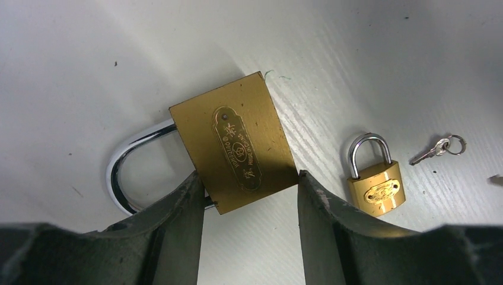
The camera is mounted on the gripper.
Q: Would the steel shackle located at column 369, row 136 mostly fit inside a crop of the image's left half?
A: no
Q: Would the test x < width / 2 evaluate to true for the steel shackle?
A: no
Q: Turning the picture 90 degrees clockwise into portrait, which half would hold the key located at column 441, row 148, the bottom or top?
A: bottom
